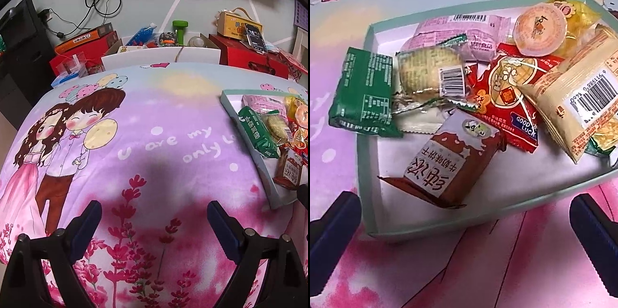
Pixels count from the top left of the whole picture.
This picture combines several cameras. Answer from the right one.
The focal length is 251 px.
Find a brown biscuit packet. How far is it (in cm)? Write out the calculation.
Pixel: (450, 163)
Edge pixels: (417, 197), (474, 117)
Size in pixels = √((474 - 417)² + (197 - 117)²) = 98 px
Real size ≈ 6.7 cm
Distance from the camera = focal length × real size / size in pixels = 251 × 6.7 / 98 = 17.2 cm
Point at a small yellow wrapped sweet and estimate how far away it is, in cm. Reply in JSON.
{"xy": [577, 12], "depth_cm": 22.8}
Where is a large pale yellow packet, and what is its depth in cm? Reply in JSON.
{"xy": [593, 86], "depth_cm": 14.4}
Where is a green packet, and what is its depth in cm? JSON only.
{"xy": [365, 94], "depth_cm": 17.0}
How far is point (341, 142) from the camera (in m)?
0.202
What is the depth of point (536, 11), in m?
0.192
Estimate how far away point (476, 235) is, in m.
0.154
